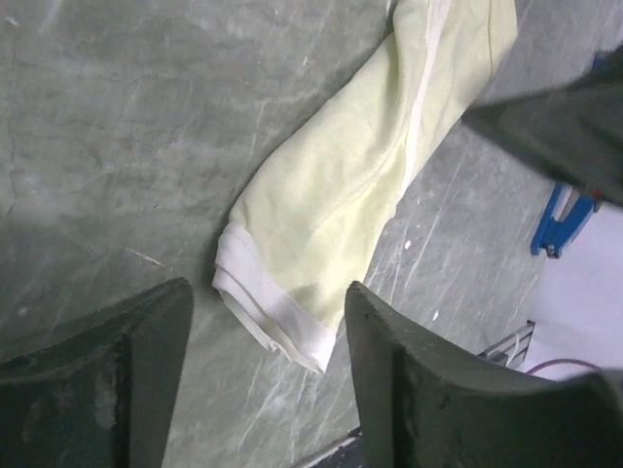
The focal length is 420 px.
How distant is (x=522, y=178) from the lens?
45.5cm

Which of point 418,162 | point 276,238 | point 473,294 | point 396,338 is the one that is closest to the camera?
point 396,338

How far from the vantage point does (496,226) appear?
1.400 ft

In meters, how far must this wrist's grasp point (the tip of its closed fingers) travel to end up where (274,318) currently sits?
0.019

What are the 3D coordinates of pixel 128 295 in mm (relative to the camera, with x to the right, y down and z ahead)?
(-60, 20, 133)

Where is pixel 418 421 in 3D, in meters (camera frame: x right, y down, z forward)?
(0.017, 0.030, 0.069)

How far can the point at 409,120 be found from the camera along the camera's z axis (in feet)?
0.678

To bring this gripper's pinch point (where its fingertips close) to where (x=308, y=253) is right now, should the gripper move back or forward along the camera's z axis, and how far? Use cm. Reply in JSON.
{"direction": "forward", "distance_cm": 2.2}

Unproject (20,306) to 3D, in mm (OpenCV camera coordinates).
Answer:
(-79, 20, 108)

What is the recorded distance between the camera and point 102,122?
0.370 feet

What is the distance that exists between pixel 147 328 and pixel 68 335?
42mm

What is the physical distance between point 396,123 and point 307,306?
9.4cm

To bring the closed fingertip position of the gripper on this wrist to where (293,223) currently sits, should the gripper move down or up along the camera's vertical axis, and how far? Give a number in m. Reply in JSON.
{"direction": "up", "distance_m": 0.022}

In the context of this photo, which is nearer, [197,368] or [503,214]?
[197,368]

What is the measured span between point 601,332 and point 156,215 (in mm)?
776

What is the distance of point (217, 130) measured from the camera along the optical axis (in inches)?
5.64

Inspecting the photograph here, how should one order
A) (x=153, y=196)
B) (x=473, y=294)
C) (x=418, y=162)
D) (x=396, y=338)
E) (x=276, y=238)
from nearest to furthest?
1. (x=396, y=338)
2. (x=153, y=196)
3. (x=276, y=238)
4. (x=418, y=162)
5. (x=473, y=294)

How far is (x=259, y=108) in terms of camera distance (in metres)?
0.155

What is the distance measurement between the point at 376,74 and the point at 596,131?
0.121 meters

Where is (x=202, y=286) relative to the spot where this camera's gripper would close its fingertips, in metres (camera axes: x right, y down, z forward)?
(-0.025, 0.001, 0.008)

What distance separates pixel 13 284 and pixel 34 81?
52mm

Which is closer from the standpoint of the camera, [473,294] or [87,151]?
[87,151]

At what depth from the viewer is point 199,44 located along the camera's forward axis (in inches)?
5.10

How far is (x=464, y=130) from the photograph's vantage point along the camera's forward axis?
30.6 centimetres

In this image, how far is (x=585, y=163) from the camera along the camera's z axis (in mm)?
223

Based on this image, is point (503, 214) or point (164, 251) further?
point (503, 214)
